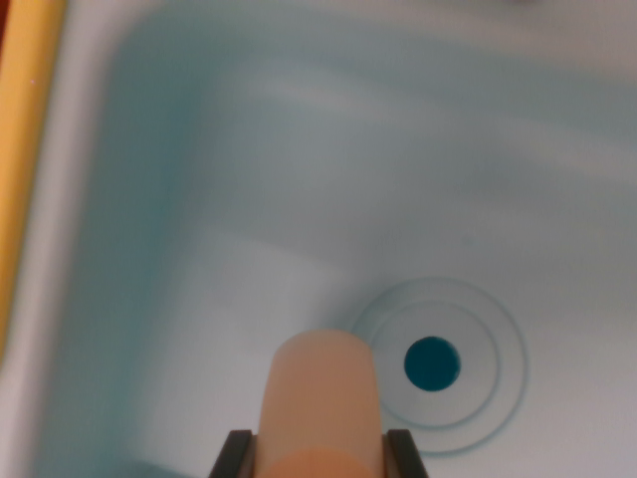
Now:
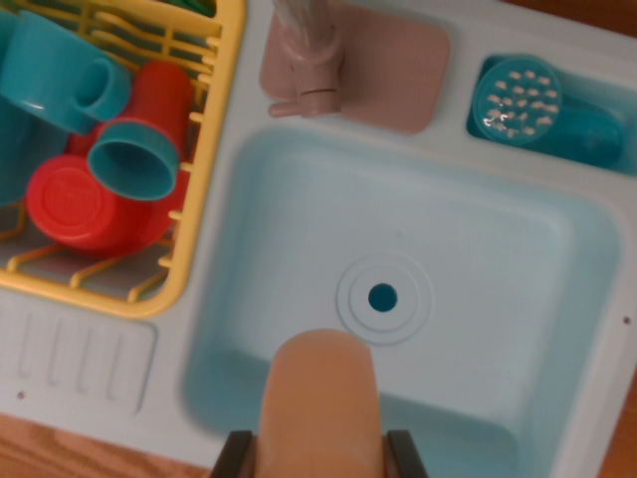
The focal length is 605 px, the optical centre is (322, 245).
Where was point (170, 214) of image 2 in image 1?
out of view
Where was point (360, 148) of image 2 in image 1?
[396, 57]
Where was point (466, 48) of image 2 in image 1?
out of view
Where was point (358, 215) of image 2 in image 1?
[385, 207]
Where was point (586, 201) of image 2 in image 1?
out of view
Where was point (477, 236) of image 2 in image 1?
[616, 245]
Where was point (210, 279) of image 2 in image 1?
[64, 351]
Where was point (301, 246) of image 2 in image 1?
[275, 268]
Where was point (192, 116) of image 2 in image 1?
out of view
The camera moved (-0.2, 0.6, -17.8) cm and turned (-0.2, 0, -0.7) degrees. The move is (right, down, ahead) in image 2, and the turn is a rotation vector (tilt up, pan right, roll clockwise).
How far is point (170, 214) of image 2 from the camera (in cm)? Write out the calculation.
Same point in image 1: out of view, so can't triangulate
Depth ≈ 30.8 cm
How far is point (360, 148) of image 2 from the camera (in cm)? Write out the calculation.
Same point in image 1: (396, 57)
Lens distortion: small
Without the rotation = (396, 57) rotated by (0.2, 0, 0.7) degrees = (398, 56)
Shift in y = 56 - 148 = -92 px
Pixels from centre = 56 - 245 = -189 px
Depth = (focal length * move down - pixels from centre * move ahead) / shift = (605 * 0.6 - (-189) * (-17.8)) / (-92) = (363 - 3364.2) / (-92) = -3001.2 / (-92) = 32.6 cm
